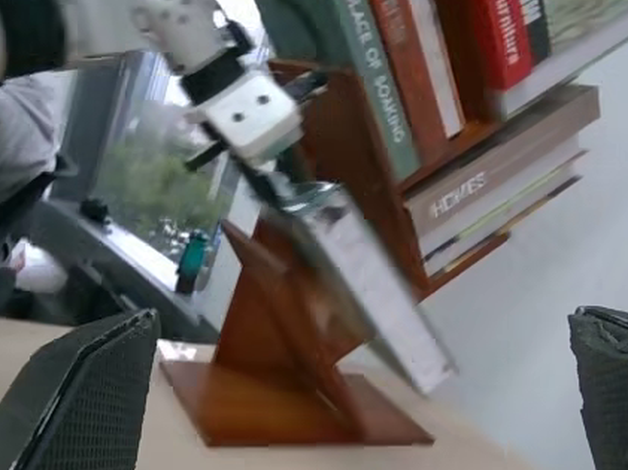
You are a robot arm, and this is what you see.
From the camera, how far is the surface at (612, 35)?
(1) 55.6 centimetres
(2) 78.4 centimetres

(1) 55.6 centimetres

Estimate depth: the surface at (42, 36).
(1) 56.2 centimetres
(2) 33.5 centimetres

(2) 33.5 centimetres

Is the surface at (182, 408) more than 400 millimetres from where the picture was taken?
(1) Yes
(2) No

(1) Yes

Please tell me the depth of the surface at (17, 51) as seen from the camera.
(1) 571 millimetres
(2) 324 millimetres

(2) 324 millimetres

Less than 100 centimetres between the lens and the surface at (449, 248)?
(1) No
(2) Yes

(2) Yes

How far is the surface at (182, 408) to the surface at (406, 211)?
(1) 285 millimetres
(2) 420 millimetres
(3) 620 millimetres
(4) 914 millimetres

(1) 285 millimetres

